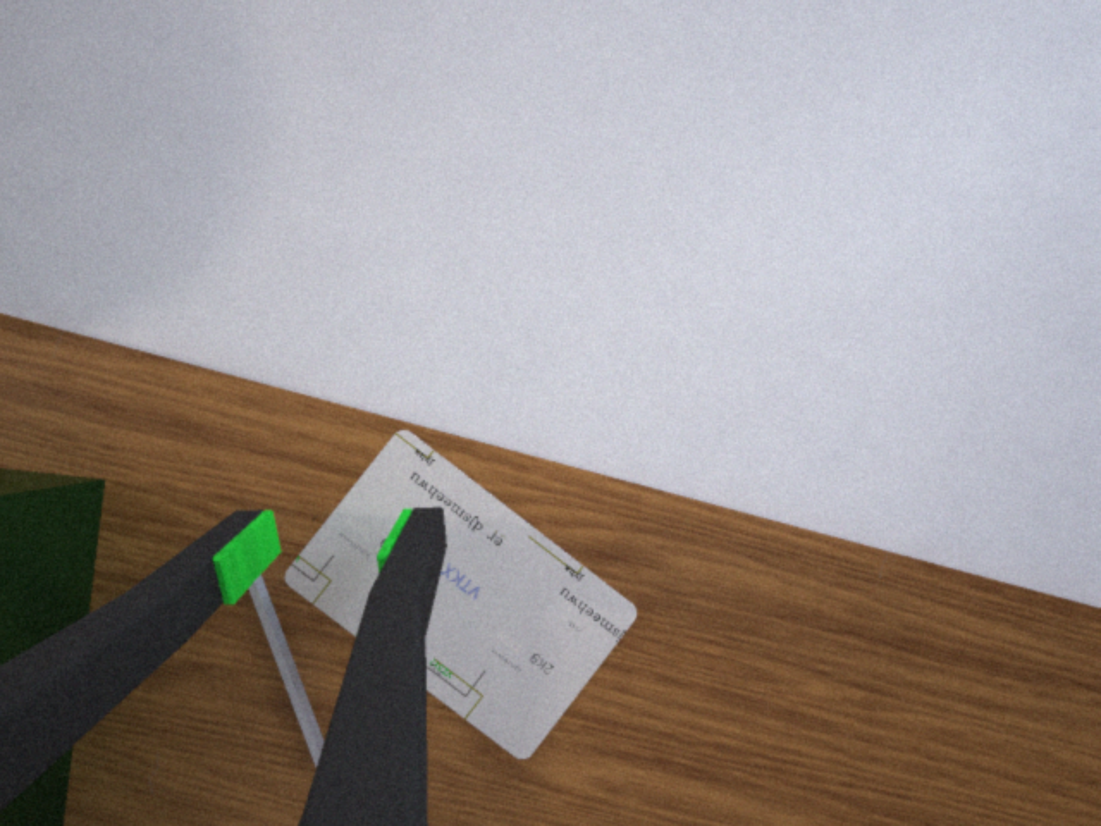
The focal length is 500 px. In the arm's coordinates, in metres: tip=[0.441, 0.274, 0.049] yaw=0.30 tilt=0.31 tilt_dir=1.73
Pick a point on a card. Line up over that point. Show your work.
Card: at (489, 603)
Where the gripper would land: (370, 512)
Error right in the image ≈ 0.033 m
Error up in the image ≈ -0.026 m
Image right, in the arm's axes = (cos(yaw), sin(yaw)) = (cos(0.30), sin(0.30)) = (0.955, 0.296)
Image up, in the arm's axes = (-sin(yaw), cos(yaw)) = (-0.296, 0.955)
Move = error right × image right + error up × image up = 0.033 × (0.955, 0.296) + (-0.026) × (-0.296, 0.955) = (0.039, -0.015) m
Target = tip + move = (0.441, 0.274) + (0.039, -0.015) = (0.480, 0.259) m
Distance to move = √(0.039² + (-0.015)²) = 0.042 m
Already lined up (within 0.02 m)? 0.042 ≥ 0.02, so no
